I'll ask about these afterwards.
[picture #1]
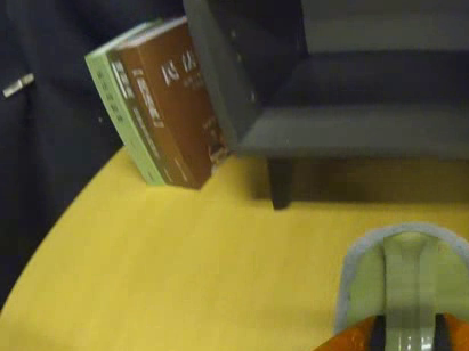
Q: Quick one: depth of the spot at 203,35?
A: around 0.331 m
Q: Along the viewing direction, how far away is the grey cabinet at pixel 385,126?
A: around 0.338 m
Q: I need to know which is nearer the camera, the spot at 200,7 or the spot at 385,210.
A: the spot at 200,7
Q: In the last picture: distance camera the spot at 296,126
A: around 0.386 m
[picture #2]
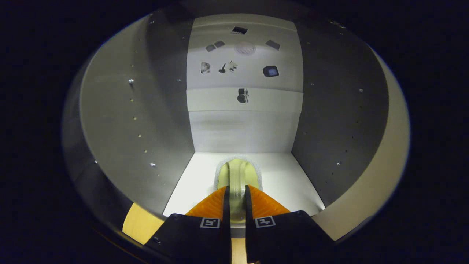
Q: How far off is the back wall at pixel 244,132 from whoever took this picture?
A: around 0.340 m
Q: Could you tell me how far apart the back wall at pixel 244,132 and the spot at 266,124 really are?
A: around 0.071 m
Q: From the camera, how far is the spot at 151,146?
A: around 0.170 m
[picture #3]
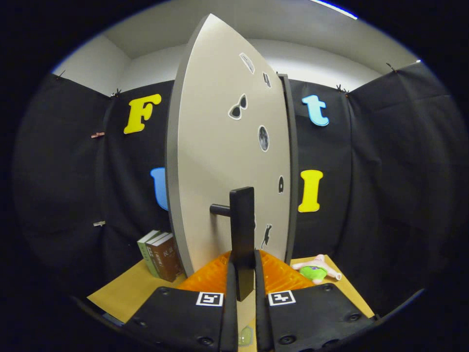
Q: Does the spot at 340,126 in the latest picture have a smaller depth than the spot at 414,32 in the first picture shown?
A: no
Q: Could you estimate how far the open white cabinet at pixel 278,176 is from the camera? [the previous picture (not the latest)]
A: around 0.272 m
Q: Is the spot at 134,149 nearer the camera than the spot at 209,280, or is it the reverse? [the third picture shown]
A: the spot at 209,280
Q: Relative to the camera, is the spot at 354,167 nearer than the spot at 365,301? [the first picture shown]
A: no
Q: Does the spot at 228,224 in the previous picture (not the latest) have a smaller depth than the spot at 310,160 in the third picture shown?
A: yes
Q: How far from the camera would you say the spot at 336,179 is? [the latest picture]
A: around 0.748 m
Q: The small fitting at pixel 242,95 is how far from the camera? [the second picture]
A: around 0.294 m
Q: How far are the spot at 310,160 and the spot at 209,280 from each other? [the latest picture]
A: around 0.801 m
